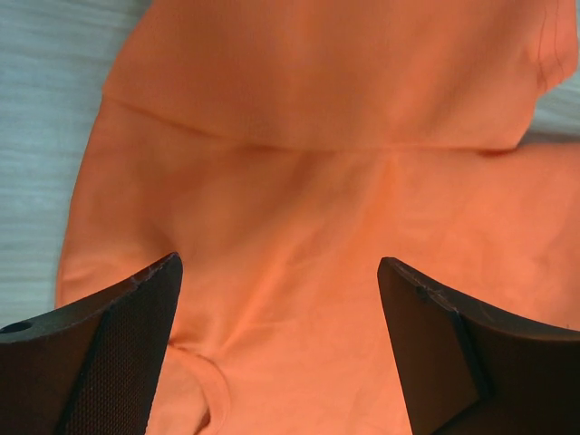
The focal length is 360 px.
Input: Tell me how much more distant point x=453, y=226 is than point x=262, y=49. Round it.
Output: About 0.08 meters.
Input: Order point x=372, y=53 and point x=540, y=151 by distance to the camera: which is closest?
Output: Point x=372, y=53.
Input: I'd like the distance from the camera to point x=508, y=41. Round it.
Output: About 0.16 meters.
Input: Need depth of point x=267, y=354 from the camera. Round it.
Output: About 0.23 meters.
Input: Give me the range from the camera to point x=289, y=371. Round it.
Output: About 0.25 meters.
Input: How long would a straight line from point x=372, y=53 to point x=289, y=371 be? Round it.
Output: About 0.20 meters.
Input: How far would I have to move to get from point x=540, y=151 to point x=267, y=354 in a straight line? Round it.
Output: About 0.20 meters.
